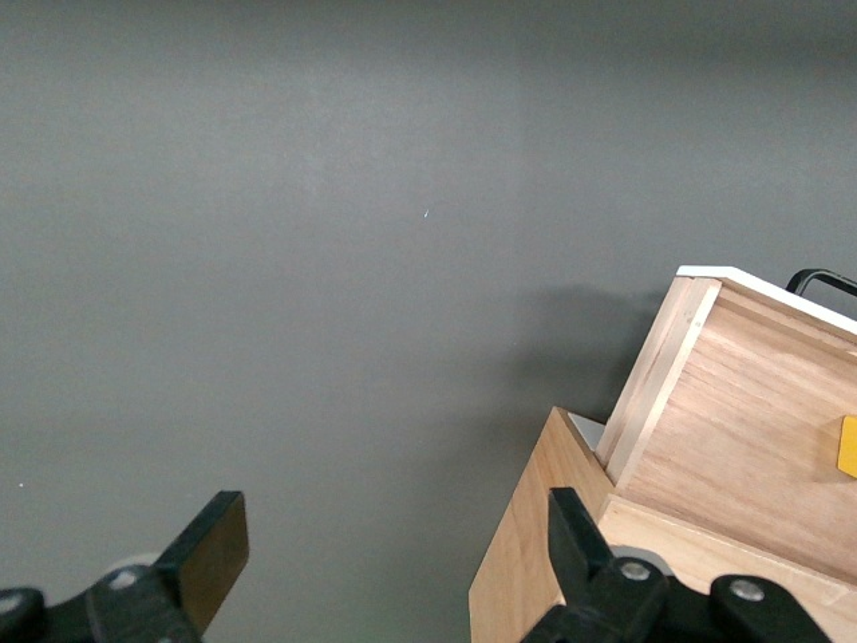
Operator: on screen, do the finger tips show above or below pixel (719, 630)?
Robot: above
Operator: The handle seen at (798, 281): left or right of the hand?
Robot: right
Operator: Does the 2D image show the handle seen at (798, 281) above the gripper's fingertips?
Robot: yes
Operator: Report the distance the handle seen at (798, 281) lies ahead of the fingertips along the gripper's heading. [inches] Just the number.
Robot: 10.0
